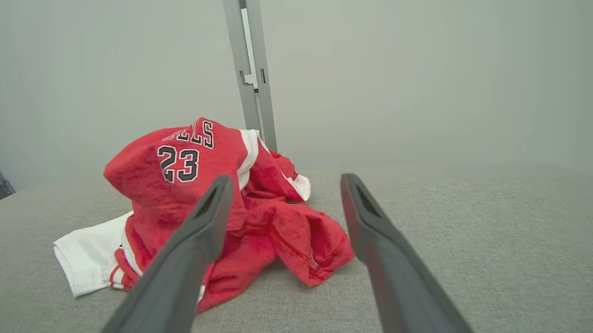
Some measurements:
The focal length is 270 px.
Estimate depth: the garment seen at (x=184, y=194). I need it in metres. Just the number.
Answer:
0.216
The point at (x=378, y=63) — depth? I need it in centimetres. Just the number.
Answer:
62.8
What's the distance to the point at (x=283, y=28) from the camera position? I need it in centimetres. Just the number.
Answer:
61.2
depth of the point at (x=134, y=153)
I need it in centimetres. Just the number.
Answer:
21.9
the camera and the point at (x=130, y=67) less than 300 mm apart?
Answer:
No
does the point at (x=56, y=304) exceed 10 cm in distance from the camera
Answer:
Yes
